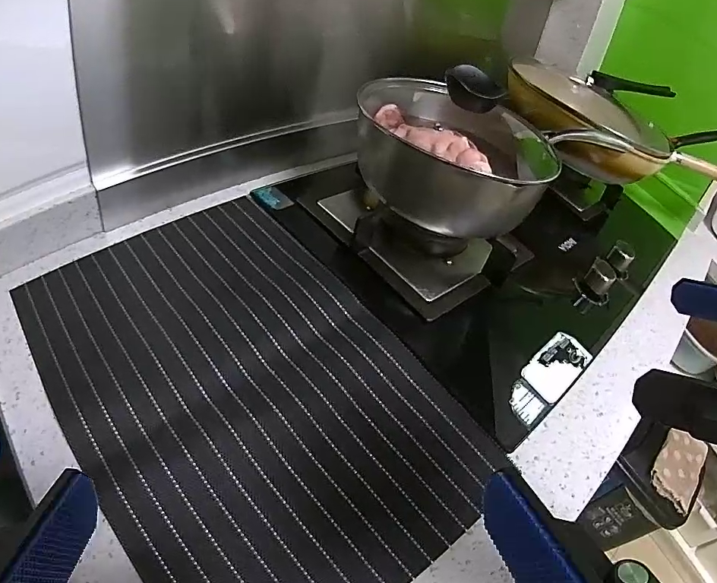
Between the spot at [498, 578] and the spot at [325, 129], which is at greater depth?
spot at [325, 129]
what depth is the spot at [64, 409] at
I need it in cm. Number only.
32.1
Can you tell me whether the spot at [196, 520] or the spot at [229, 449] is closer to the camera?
spot at [196, 520]
